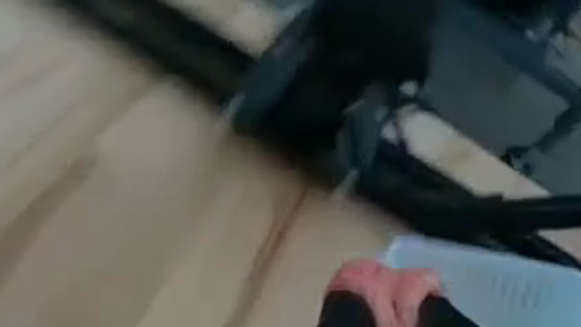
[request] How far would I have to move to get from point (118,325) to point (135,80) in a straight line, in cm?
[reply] 21.7 centimeters
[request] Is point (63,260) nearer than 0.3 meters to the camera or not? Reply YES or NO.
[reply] NO
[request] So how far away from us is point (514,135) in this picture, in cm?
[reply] 254.2 centimeters
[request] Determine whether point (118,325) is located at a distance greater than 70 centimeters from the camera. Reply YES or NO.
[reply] NO
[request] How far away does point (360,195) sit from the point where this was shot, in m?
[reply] 0.539 meters
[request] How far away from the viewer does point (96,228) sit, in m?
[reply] 0.407 meters
